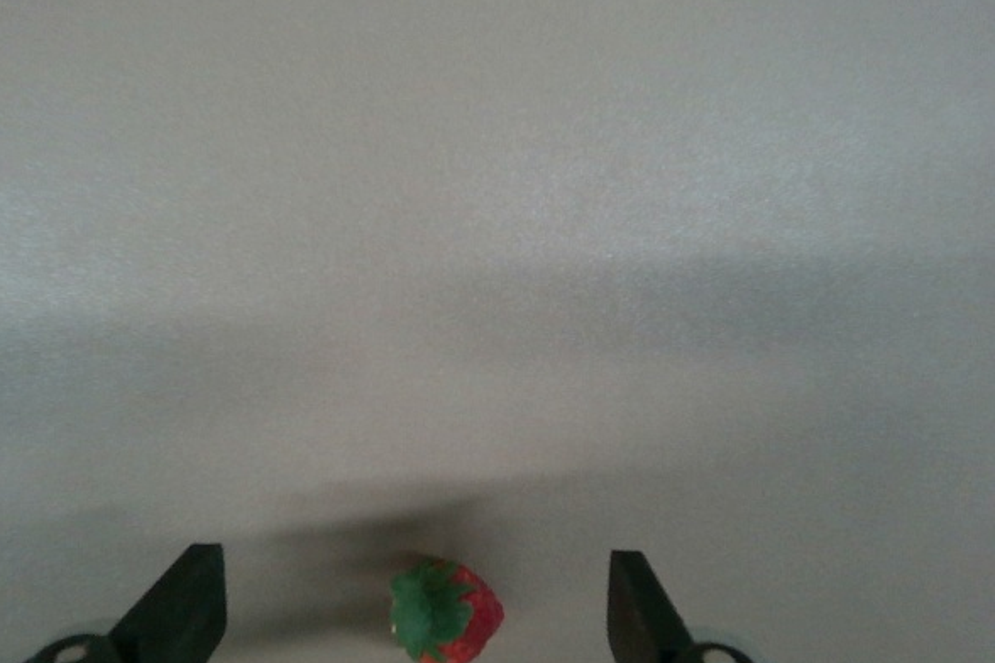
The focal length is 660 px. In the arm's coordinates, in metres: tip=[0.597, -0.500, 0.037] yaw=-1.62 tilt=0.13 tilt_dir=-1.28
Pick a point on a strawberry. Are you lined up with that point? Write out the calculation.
Strawberry: at (447, 611)
Where the gripper would land: (409, 532)
Offset right in the image ≈ 0.009 m
Offset up in the image ≈ -0.015 m
Image right, in the arm's axes = (cos(yaw), sin(yaw)) = (cos(-1.62), sin(-1.62)) = (-0.049, -0.999)
Image up, in the arm's axes = (-sin(yaw), cos(yaw)) = (0.999, -0.049)
Move = offset right × image right + offset up × image up = 0.009 × (-0.049, -0.999) + (-0.015) × (0.999, -0.049) = (-0.015, -0.008) m
Goal = tip + move = (0.597, -0.500) + (-0.015, -0.008) = (0.582, -0.508) m
Distance to move = √((-0.015)² + (-0.008)²) = 0.017 m
Lined up (within 0.02 m)? 0.017 < 0.02, so yes
